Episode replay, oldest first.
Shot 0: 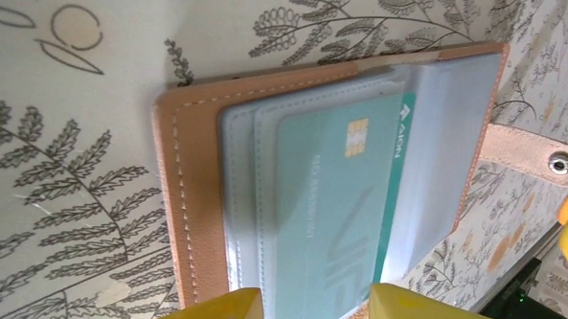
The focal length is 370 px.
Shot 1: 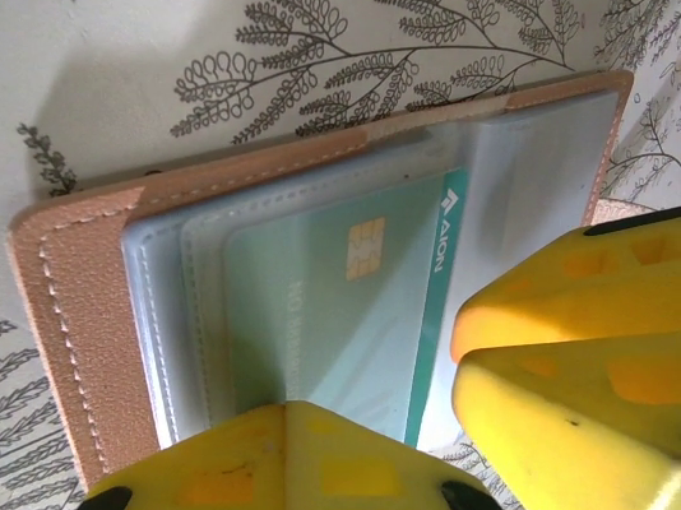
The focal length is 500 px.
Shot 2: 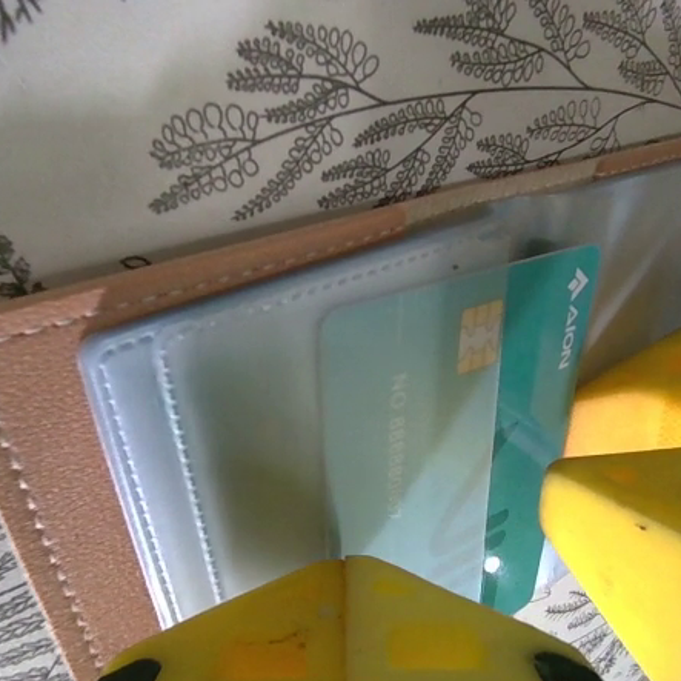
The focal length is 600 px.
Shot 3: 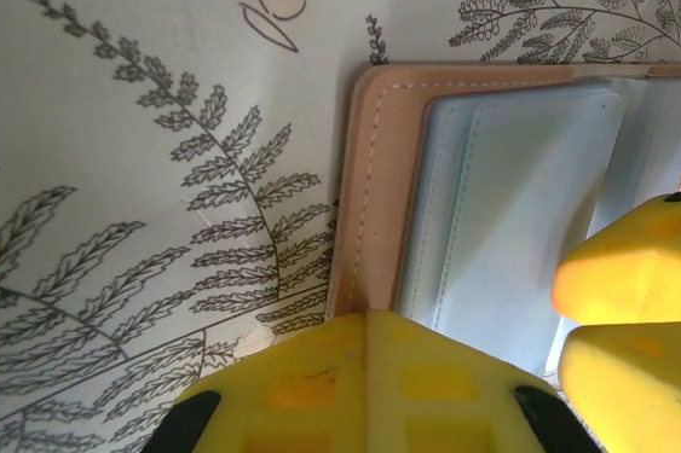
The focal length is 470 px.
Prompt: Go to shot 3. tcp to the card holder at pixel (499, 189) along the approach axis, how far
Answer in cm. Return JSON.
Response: {"value_cm": 1.7}

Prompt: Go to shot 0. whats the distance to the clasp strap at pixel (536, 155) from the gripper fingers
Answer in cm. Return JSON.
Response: {"value_cm": 14.2}

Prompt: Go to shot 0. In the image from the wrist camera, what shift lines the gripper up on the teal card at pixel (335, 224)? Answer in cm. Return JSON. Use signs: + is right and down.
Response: {"right_cm": 0.6, "down_cm": -0.5}

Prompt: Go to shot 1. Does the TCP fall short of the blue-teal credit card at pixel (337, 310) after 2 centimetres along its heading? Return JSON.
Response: {"value": false}

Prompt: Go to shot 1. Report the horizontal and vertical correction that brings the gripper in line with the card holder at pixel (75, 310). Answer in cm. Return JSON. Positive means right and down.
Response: {"right_cm": -2.9, "down_cm": -3.5}

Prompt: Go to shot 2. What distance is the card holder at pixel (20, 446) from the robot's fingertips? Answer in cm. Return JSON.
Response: {"value_cm": 5.3}

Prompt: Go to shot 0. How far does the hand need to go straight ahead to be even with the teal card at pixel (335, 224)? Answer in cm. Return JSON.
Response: {"value_cm": 2.8}

